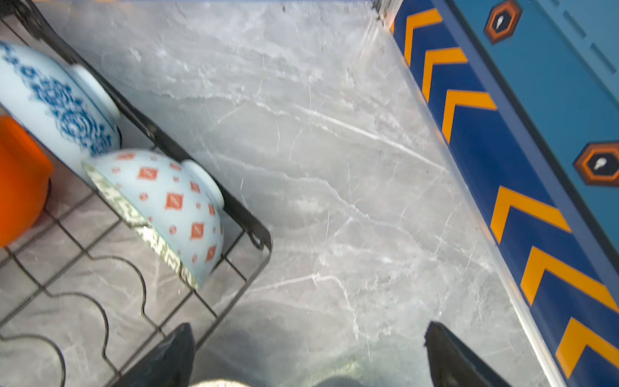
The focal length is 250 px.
(1) Pixel (108, 375) from pixel (456, 359), distance? I need it in centimeters. Roughly is fine.
Solution: 26 centimetres
(2) Pixel (534, 296) from pixel (310, 323), distance? I need it in centimeters. Roughly is fine.
Solution: 31 centimetres
(3) Pixel (248, 23) from pixel (383, 41), distance? I need it in centimeters. Roughly is fine.
Solution: 22 centimetres
(4) Identify whichever of pixel (248, 23) and pixel (456, 359) lies farther from the camera.
Solution: pixel (248, 23)
(5) does pixel (383, 41) sit closer to the lens than pixel (483, 322) does
Write 1 for yes and 0 for no.
Solution: 0
(6) Can you tell me which is farther away, pixel (108, 375) or pixel (534, 296)?
Solution: pixel (534, 296)
(7) please estimate depth for pixel (310, 323)
I need it in centimeters. Roughly is fine.
Solution: 24 centimetres
